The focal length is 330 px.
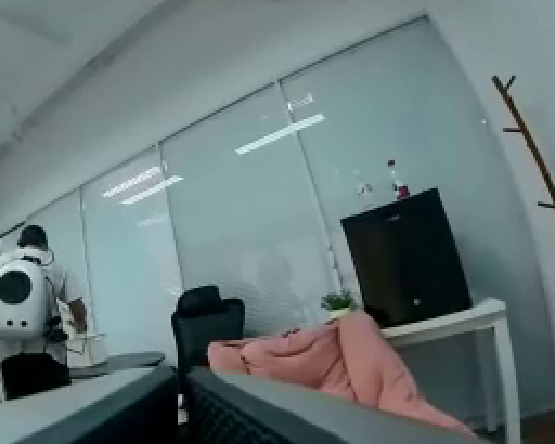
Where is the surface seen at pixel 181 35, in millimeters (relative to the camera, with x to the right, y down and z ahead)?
(-777, -1646, 2537)

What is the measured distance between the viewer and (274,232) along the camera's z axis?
2.106 meters

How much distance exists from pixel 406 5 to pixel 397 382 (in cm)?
213.1

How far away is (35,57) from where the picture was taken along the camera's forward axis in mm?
2343

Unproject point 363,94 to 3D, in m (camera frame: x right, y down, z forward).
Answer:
(0.550, -0.778, 1.992)

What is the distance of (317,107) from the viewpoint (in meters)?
2.086

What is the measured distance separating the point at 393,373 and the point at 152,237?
2.001m

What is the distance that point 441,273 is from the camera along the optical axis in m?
1.273

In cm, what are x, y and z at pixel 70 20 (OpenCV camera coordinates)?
(-167.7, -176.3, 214.0)

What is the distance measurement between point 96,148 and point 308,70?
210.3cm

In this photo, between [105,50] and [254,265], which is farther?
[105,50]

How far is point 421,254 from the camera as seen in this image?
1306mm

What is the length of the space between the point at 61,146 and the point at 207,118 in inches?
76.14

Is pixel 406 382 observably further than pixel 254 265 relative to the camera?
No

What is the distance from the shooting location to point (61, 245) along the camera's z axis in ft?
9.368

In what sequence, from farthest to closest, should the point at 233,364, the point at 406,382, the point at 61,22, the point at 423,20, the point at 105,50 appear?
the point at 105,50
the point at 61,22
the point at 423,20
the point at 233,364
the point at 406,382

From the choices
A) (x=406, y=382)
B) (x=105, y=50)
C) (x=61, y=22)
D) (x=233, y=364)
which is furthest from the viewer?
(x=105, y=50)

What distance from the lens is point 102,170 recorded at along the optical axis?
2729 millimetres

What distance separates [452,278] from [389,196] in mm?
732

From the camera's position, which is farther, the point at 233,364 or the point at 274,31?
the point at 274,31

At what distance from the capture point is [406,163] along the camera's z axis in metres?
1.875

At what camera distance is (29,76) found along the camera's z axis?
251.9 centimetres

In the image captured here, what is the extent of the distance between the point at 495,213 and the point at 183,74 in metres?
2.389
